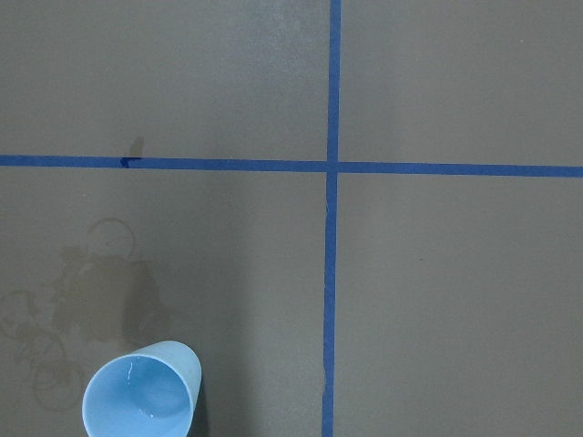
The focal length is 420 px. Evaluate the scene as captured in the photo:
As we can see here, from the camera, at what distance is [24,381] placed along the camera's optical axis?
14.70 inches

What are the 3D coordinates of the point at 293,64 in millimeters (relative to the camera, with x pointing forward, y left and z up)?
(388, -2, 141)

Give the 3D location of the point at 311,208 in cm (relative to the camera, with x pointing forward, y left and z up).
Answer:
(38.3, -1.8, 0.7)

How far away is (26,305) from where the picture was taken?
0.376 meters

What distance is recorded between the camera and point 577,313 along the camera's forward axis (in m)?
0.382

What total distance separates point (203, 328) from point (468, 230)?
256 millimetres

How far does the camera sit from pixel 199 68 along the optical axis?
15.20 inches

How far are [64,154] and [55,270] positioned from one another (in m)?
0.106

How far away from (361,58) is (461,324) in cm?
26.0

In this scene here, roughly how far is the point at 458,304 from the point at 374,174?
14.0cm

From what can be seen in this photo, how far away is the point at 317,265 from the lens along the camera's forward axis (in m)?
0.381

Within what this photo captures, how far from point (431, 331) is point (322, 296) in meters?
0.103

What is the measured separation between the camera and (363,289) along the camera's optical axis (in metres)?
0.380

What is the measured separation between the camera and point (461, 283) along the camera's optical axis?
38.2cm

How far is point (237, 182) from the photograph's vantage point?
15.06 inches

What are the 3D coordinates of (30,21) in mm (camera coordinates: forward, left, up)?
(385, 241, 181)

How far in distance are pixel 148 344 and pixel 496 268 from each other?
1.059ft

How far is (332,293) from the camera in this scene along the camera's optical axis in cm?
38.0
